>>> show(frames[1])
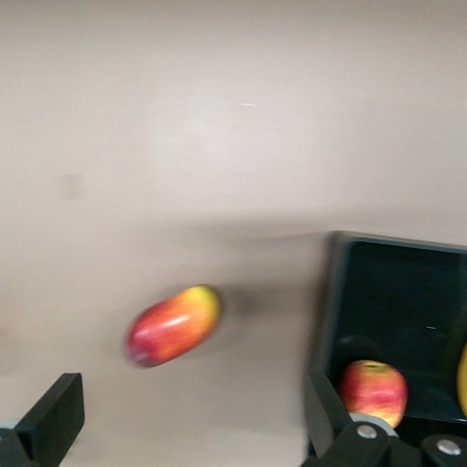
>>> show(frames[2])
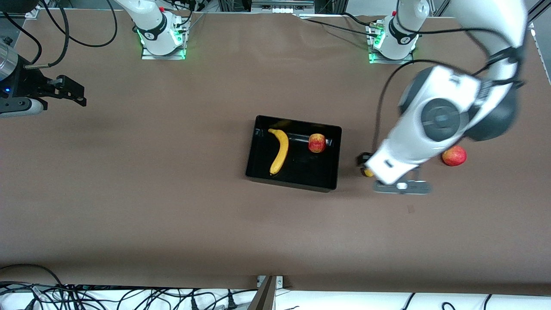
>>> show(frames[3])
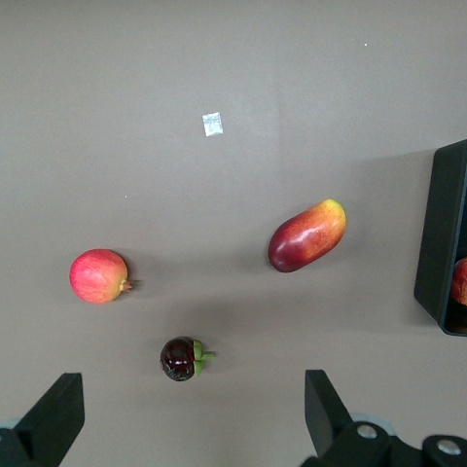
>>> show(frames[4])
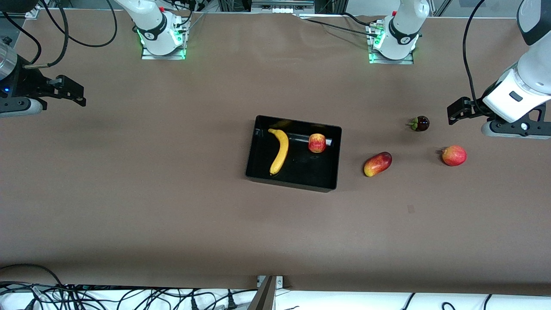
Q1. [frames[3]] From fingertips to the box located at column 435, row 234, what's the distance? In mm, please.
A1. 443 mm.

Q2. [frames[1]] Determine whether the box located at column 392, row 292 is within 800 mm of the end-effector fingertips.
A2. Yes.

